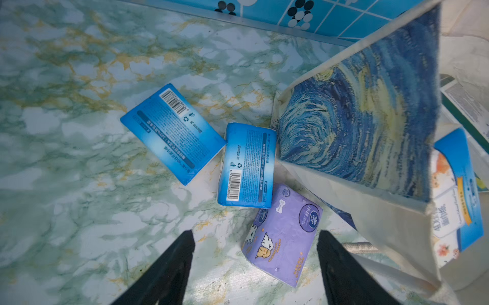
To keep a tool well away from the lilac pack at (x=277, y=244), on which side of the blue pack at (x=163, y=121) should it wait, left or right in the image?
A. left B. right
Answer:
A.
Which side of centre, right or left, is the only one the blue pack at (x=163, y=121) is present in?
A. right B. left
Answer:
B.
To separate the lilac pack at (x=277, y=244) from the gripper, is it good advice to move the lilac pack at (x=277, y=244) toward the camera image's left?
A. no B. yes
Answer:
A.
